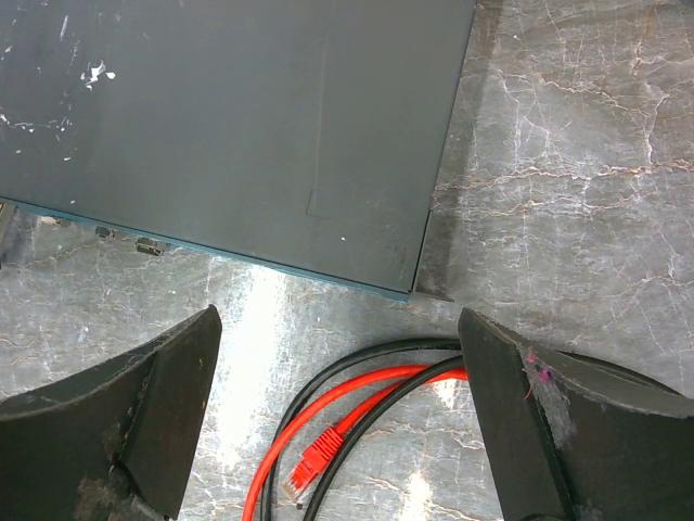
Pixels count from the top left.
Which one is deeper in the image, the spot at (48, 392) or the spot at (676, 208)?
I think the spot at (676, 208).

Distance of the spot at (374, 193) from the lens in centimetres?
20.6 centimetres from the camera.

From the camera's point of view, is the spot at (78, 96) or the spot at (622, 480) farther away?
The spot at (78, 96) is more distant.

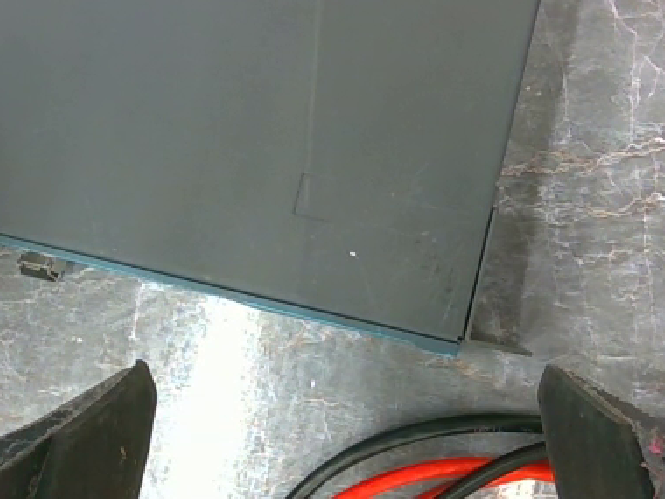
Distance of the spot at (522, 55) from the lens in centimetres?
20.7 centimetres from the camera.

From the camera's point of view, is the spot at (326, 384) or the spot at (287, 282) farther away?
The spot at (326, 384) is more distant.

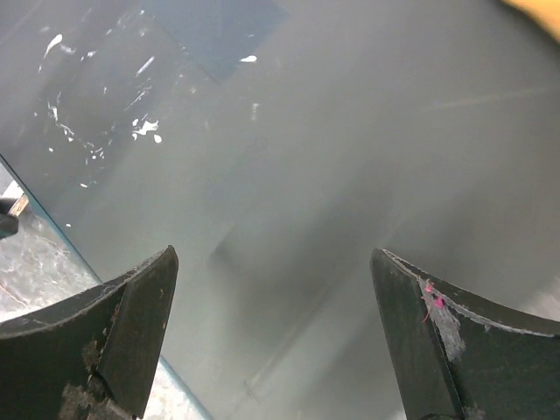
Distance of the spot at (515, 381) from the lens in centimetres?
6.1 centimetres from the camera.

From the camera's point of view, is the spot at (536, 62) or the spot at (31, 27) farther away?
The spot at (31, 27) is more distant.

